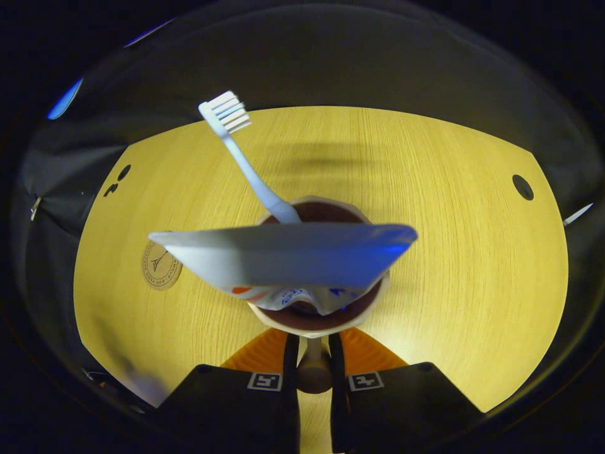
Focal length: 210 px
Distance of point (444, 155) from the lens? approx. 22.9 centimeters
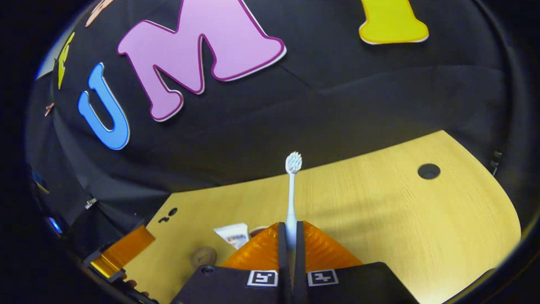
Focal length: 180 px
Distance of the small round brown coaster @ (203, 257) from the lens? approx. 36.0 centimeters
